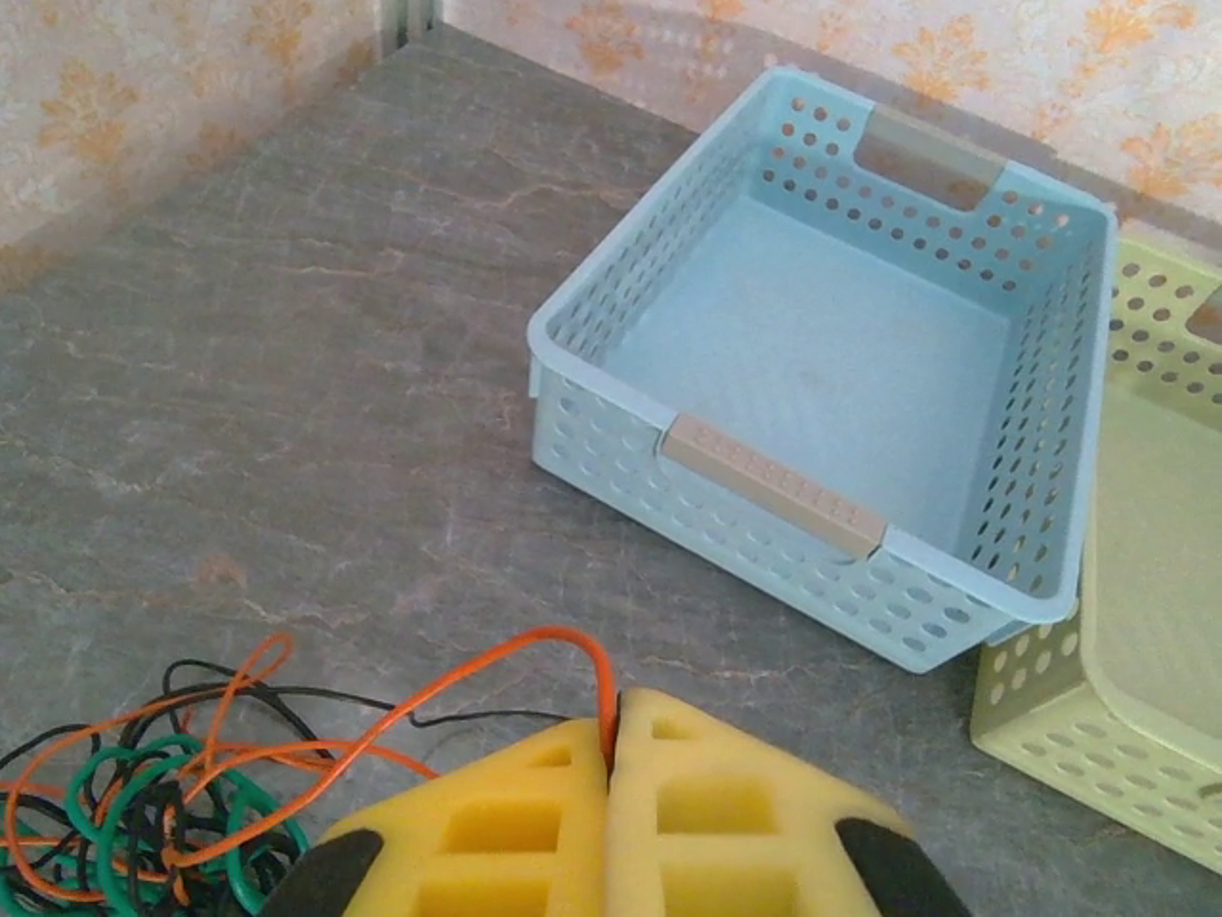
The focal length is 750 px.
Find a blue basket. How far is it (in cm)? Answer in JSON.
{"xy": [841, 344], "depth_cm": 42.3}
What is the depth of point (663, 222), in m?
0.362
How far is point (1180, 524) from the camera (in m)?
0.391
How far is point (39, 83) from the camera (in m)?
0.346
